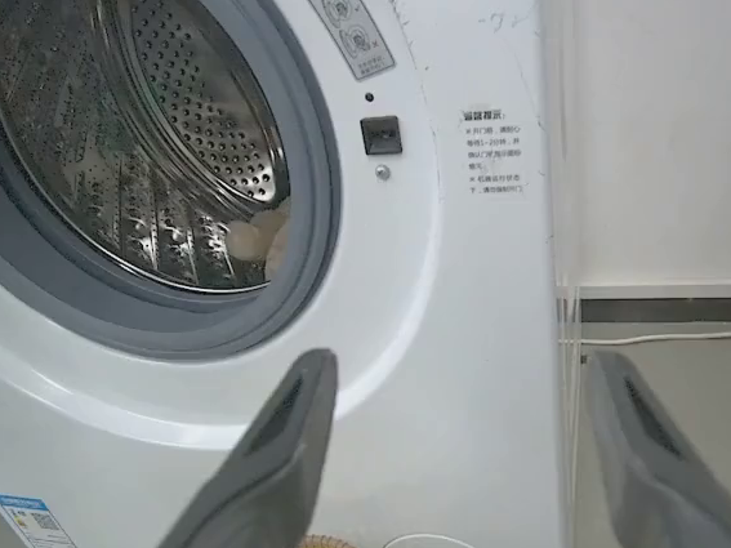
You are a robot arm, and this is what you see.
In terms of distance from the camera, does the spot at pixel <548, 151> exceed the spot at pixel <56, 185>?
nope

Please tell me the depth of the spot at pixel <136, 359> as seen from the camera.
roughly 54.8 cm

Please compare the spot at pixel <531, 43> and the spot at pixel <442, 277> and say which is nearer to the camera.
the spot at pixel <531, 43>

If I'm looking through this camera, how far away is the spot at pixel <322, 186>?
roughly 40.8 cm

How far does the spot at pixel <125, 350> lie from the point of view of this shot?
roughly 54.6 cm

